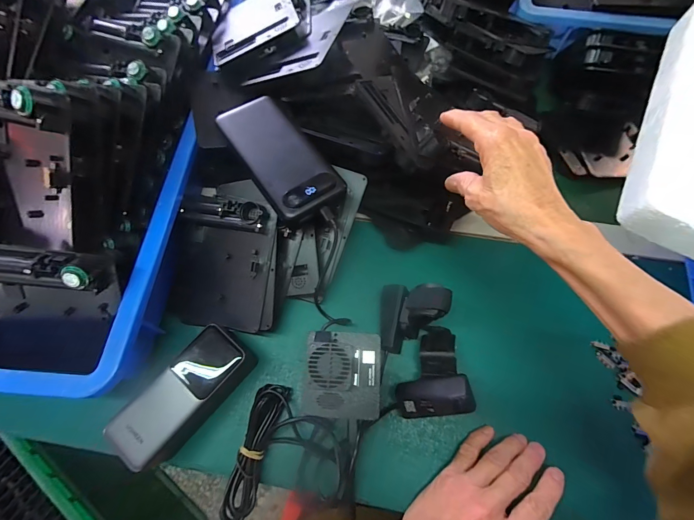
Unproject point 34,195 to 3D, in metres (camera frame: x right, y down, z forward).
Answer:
(-0.268, -0.055, 0.282)

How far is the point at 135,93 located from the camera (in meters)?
0.31

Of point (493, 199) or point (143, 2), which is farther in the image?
point (143, 2)

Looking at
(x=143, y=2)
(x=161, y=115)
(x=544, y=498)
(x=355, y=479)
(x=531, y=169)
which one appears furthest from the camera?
(x=143, y=2)

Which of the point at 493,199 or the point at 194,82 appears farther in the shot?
the point at 194,82

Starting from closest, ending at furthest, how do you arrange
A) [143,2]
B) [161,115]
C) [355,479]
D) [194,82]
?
[355,479], [161,115], [194,82], [143,2]

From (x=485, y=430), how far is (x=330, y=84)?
40.8 cm

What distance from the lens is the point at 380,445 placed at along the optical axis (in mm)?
327

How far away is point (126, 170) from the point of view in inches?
12.24

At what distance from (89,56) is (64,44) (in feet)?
0.08

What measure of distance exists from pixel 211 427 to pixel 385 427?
0.578 ft

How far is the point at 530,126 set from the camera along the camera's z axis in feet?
1.42

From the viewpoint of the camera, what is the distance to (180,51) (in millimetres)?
367

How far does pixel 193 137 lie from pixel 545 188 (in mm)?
354

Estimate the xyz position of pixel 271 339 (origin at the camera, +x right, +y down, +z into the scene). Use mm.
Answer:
(-84, 88, 365)

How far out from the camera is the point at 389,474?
317 mm

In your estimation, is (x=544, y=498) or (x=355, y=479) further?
(x=355, y=479)

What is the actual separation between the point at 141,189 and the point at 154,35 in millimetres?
167

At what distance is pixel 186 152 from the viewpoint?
362mm

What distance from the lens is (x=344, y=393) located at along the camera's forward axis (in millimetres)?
297

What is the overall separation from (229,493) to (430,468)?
0.19m

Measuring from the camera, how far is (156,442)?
0.935 feet

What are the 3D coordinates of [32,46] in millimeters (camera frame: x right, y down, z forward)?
(-323, -219, 338)
